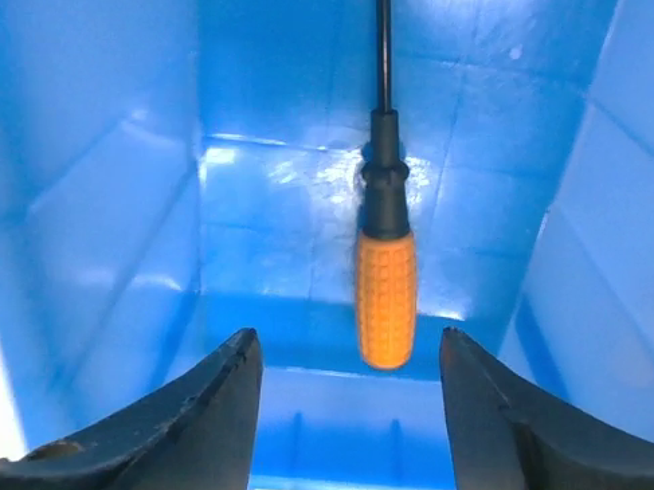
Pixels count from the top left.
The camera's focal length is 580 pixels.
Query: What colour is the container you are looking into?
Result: The container is blue.
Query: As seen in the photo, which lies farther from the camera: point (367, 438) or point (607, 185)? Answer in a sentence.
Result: Of point (367, 438) and point (607, 185), the more remote from the camera is point (367, 438).
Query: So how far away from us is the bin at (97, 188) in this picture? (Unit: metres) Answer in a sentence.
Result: The bin at (97, 188) lies at roughly 0.131 m from the camera.
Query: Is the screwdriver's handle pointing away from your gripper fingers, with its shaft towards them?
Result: No, the handle is nearer the fingers.
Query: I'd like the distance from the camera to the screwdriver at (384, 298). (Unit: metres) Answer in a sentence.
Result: The estimated depth of the screwdriver at (384, 298) from the camera is 0.208 m.
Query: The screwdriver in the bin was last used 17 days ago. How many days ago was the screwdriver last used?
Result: The screwdriver was last used 17 days ago.
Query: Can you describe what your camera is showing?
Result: A screwdriver with an orange and black handle lies in a blue plastic bin, with two dark gripper fingers reaching in from the bottom of the view.
